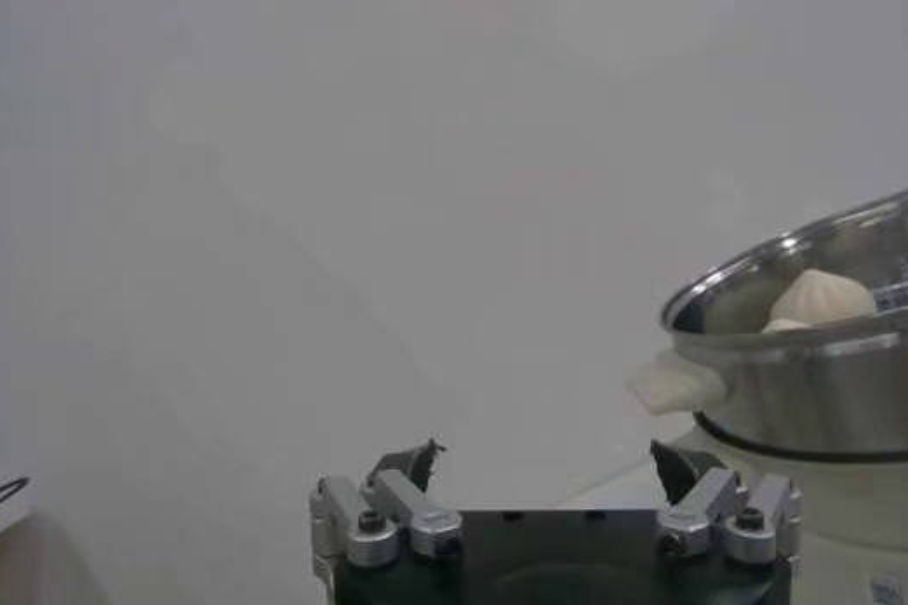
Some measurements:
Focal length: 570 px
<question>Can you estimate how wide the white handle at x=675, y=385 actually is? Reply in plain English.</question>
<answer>Approximately 0.043 m.</answer>
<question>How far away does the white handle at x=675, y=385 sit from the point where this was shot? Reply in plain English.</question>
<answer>Close to 0.350 m.</answer>
